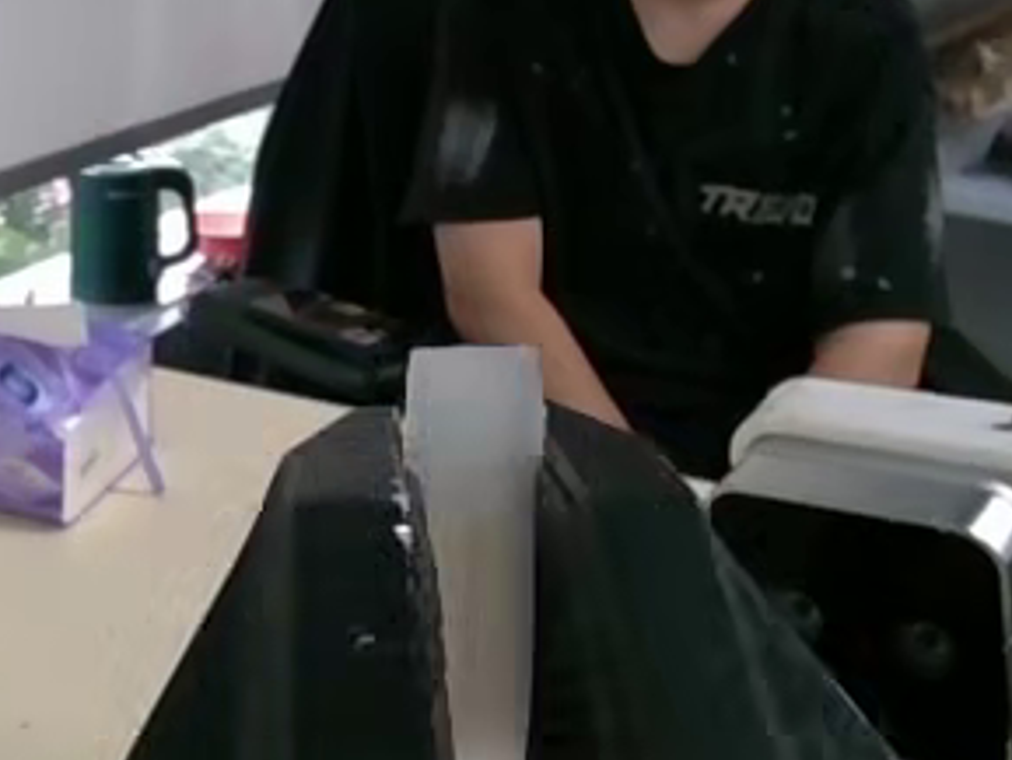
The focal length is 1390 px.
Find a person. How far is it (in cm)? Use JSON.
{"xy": [709, 169], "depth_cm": 106.7}
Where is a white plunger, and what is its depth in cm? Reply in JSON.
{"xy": [470, 551], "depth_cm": 9.2}
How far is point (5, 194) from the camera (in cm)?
126.4
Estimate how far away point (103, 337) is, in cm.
63.2
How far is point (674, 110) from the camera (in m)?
1.064
